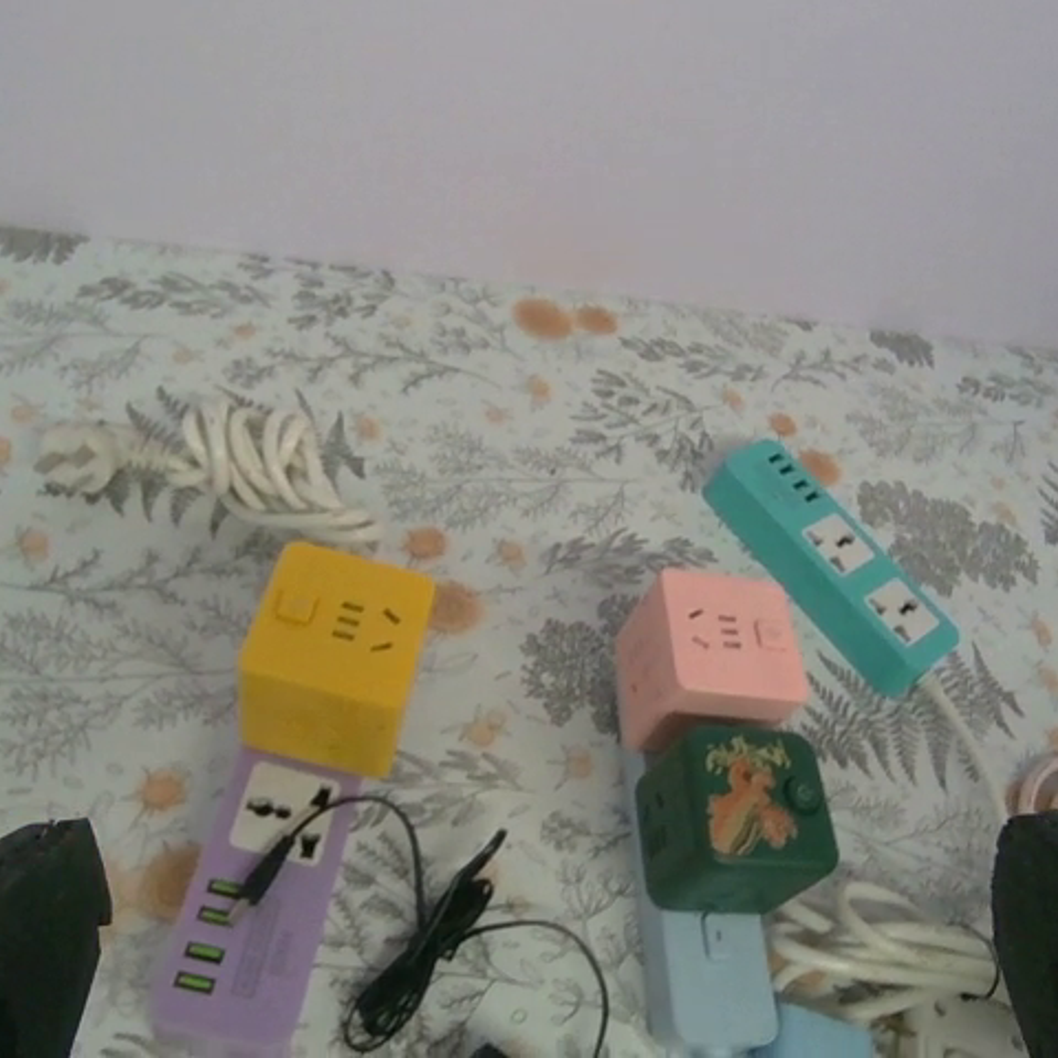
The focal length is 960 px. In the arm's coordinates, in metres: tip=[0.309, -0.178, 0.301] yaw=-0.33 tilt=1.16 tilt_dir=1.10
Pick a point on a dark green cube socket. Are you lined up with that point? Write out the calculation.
Dark green cube socket: pixel (735, 814)
Spot straight below the gripper: below the image
Error right in the image ≈ 0.139 m
Error up in the image ≈ 0.108 m
Image right, in the arm's axes = (cos(yaw), sin(yaw)) = (cos(-0.33), sin(-0.33)) = (0.946, -0.324)
Image up, in the arm's axes = (-sin(yaw), cos(yaw)) = (0.324, 0.946)
Move = error right × image right + error up × image up = 0.139 × (0.946, -0.324) + 0.108 × (0.324, 0.946) = (0.166, 0.057) m
New position = tip + move = (0.309, -0.178) + (0.166, 0.057) = (0.475, -0.121) m
Length of the move = √(0.166² + 0.057²) = 0.176 m
Lined up (within 0.02 m)? 0.176 ≥ 0.02, so no
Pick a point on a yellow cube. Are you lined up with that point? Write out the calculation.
Yellow cube: pixel (338, 653)
Spot straight below the gripper: below the image
Error right in the image ≈ -0.010 m
Error up in the image ≈ 0.147 m
Image right, in the arm's axes = (cos(yaw), sin(yaw)) = (cos(-0.33), sin(-0.33)) = (0.946, -0.324)
Image up, in the arm's axes = (-sin(yaw), cos(yaw)) = (0.324, 0.946)
Move = error right × image right + error up × image up = -0.010 × (0.946, -0.324) + 0.147 × (0.324, 0.946) = (0.038, 0.142) m
New position = tip + move = (0.309, -0.178) + (0.038, 0.142) = (0.347, -0.036) m
Length of the move = √(0.038² + 0.142²) = 0.147 m
Lined up (within 0.02 m)? 0.147 ≥ 0.02, so no
